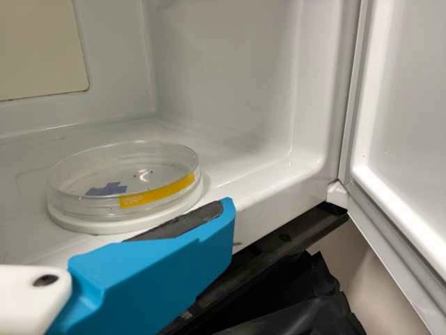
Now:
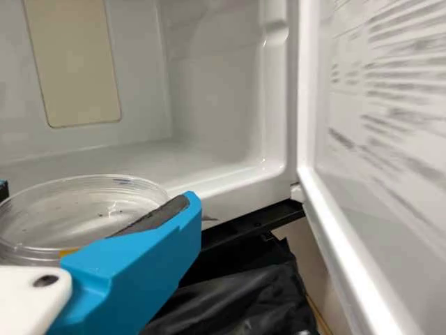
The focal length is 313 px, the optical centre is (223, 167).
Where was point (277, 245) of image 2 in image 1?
[312, 266]
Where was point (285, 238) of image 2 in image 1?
[319, 252]
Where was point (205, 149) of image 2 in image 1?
[204, 130]
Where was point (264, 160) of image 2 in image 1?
[292, 150]
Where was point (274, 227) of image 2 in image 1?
[310, 243]
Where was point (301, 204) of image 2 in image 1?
[337, 207]
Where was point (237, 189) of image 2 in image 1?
[266, 198]
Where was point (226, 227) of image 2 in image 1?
[250, 248]
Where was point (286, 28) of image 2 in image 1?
out of view
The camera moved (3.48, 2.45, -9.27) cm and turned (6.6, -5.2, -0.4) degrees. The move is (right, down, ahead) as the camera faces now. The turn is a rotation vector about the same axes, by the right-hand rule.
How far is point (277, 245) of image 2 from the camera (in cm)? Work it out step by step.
Same point in image 1: (312, 266)
Lens distortion: small
With the camera's turn undone = (312, 266) rotated by (-6.6, 5.2, 0.4) degrees = (348, 312)
Disparity in x = 348 − 277 = 71 px
Pixels from centre = 348 − 223 = 125 px
Depth = (focal length × move right − pixels from centre × move ahead) ÷ disparity = (313 × 3.48 − 125 × (-9.27)) ÷ 71 = (1089.24 − (-1158.75)) ÷ 71 = 2247.99 ÷ 71 = 31.7 cm
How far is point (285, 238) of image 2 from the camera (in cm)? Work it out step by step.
Same point in image 1: (319, 252)
Lens distortion: small
With the camera's turn undone = (319, 252) rotated by (-6.6, 5.2, 0.4) degrees = (355, 297)
Disparity in x = 355 − 285 = 70 px
Pixels from centre = 355 − 223 = 132 px
Depth = (focal length × move right − pixels from centre × move ahead) ÷ disparity = (313 × 3.48 − 132 × (-9.27)) ÷ 70 = (1089.24 − (-1223.64)) ÷ 70 = 2312.88 ÷ 70 = 33.0 cm
